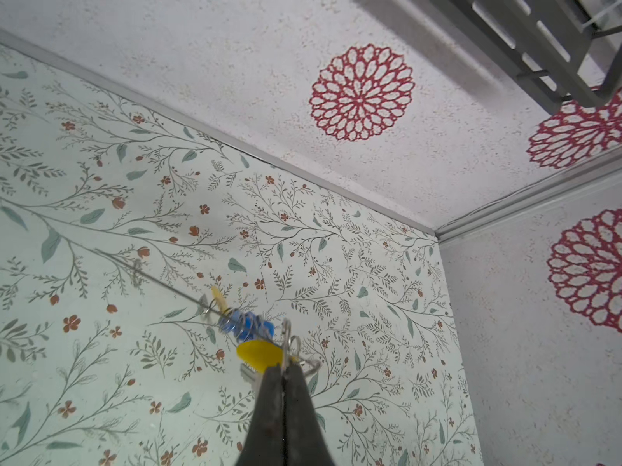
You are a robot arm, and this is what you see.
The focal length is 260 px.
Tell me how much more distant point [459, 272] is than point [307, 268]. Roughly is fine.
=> 0.27m more distance.
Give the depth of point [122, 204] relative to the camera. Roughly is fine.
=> I'd estimate 0.34m.
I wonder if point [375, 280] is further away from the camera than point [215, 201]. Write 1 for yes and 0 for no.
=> 1
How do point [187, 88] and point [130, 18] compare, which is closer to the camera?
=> It's point [130, 18].
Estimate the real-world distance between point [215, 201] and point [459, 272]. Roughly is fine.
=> About 0.65m.
